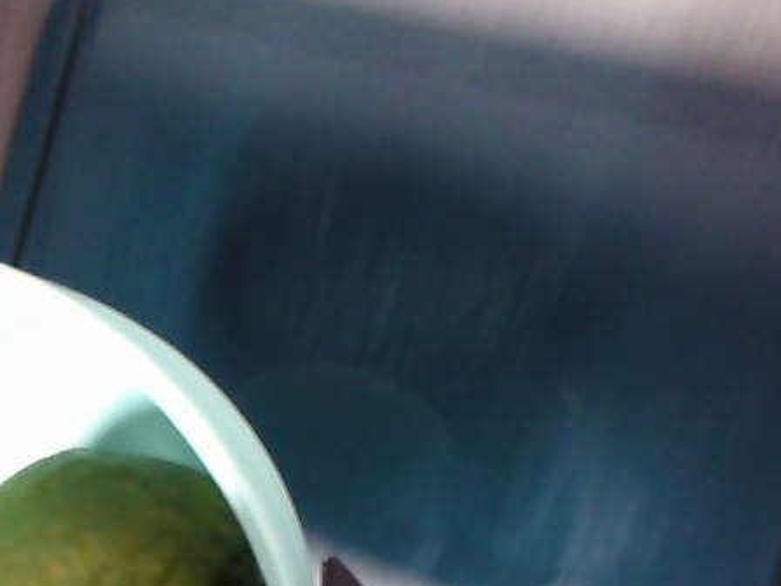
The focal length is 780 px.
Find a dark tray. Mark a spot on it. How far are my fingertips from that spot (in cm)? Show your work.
Where the fingertips would meet: at (312, 585), depth ≈ 12.3 cm
Dark tray: at (515, 293), depth ≈ 22.3 cm
Forward = object depth - fingertip depth = 22.3 - 12.3 = 10.0 cm
Right of the fingertips ≈ 5.8 cm
Down from the fingertips ≈ -5.9 cm
Total distance = √(forward² + right² + down²) = √(10.0² + 5.8² + (-5.9)²) = 13.0 cm
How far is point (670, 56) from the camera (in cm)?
21.4
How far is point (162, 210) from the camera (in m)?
0.247
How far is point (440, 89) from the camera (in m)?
0.227
